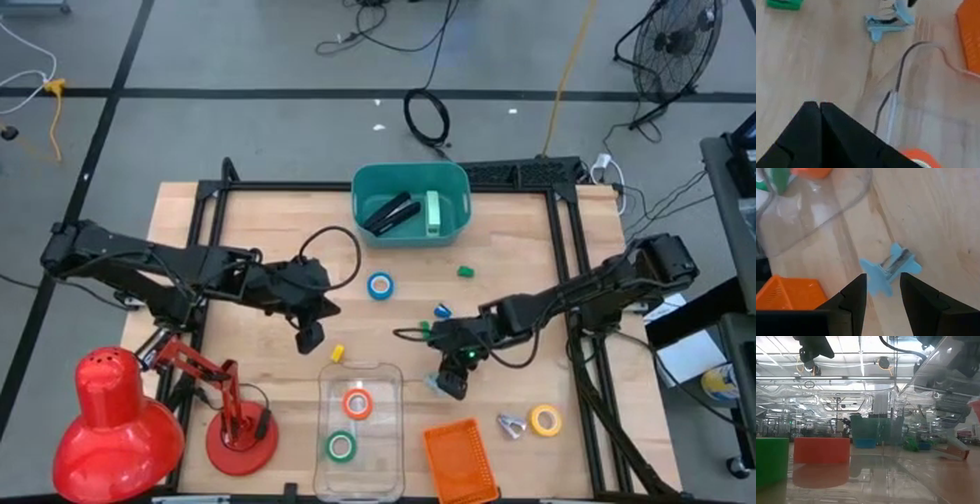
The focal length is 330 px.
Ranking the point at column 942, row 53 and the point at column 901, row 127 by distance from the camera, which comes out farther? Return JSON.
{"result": "point at column 942, row 53"}
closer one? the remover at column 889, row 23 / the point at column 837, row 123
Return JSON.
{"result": "point at column 837, row 123"}
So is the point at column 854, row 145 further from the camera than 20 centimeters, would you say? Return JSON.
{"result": false}
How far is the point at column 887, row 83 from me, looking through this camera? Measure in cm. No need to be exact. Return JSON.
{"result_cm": 38}
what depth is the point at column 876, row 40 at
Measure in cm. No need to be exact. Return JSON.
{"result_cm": 39}
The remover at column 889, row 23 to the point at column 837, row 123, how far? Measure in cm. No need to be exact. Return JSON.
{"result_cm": 32}
